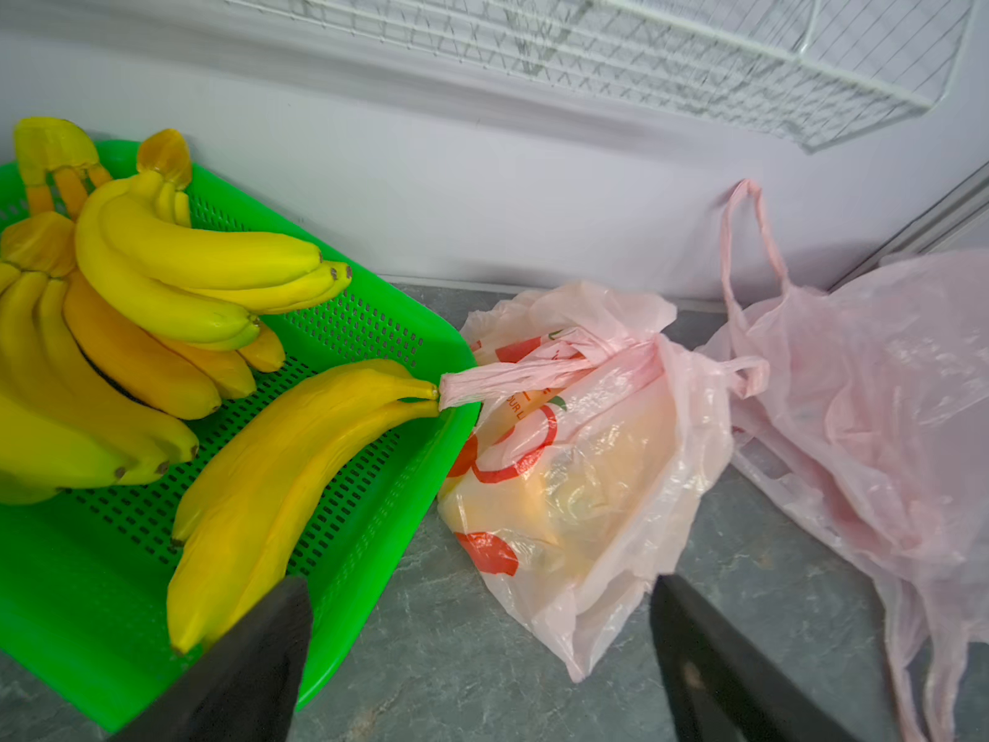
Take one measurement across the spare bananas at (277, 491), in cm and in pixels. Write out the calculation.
Physical size ≈ 7.0 cm
Endpoints: (228, 444), (308, 521)
Size in the image = sqrt((308 - 228)^2 + (521 - 444)^2) = 111 px
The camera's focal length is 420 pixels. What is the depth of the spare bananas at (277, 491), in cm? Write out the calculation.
Depth = focal length * physical size / size in the image = 420 * 7.0 / 111 = 26.5 cm
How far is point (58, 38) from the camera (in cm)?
29.0
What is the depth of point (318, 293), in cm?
29.2
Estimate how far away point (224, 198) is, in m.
0.336
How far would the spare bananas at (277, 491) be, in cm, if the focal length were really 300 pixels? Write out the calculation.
Depth = focal length * physical size / size in the image = 300 * 7.0 / 111 = 18.9 cm
